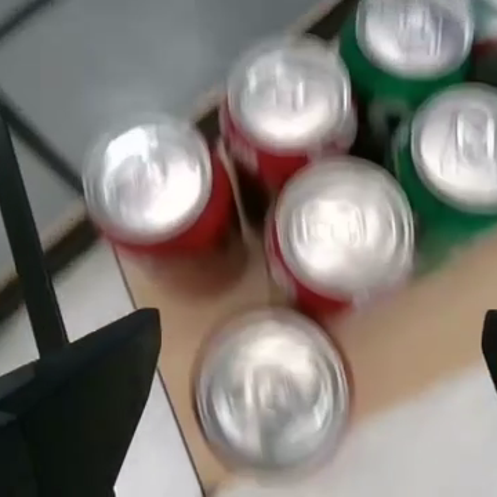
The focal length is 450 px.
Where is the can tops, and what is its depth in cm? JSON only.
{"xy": [272, 387], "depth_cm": 16.1}
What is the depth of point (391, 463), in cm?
30.0
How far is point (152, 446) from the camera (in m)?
0.31
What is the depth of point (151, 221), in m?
0.18
